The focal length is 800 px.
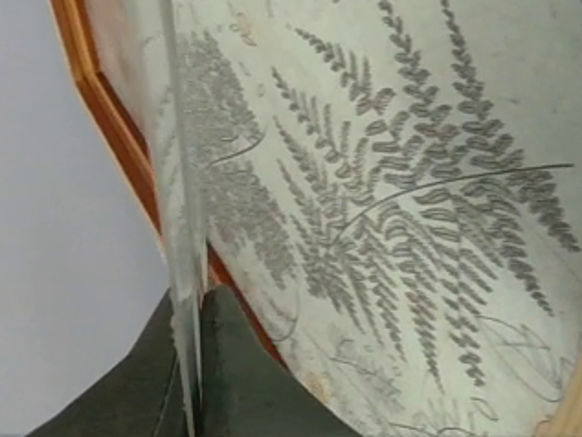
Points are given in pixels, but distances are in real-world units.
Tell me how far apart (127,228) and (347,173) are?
1.510ft

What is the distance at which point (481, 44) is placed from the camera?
0.461ft

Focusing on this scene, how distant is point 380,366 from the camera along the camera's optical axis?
0.826 ft

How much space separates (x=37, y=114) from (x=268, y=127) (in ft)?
1.388

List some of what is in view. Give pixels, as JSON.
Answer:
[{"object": "thin clear sheet", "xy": [164, 125]}]

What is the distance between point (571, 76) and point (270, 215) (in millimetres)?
180

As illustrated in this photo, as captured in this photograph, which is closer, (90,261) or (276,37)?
(276,37)

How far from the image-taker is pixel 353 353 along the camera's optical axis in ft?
0.882

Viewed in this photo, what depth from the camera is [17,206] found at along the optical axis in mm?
622

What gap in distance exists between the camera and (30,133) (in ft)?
2.050

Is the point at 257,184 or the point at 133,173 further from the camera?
the point at 133,173

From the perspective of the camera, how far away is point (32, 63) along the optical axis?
62.5cm

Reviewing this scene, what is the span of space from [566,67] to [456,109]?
33mm

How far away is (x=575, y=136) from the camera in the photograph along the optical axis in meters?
0.129

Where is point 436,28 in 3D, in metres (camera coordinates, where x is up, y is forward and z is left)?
(0.035, 0.151, -0.026)

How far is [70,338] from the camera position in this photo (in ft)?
2.085

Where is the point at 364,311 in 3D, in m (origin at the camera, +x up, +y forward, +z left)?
(-0.028, 0.246, -0.022)

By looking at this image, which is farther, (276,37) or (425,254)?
(276,37)
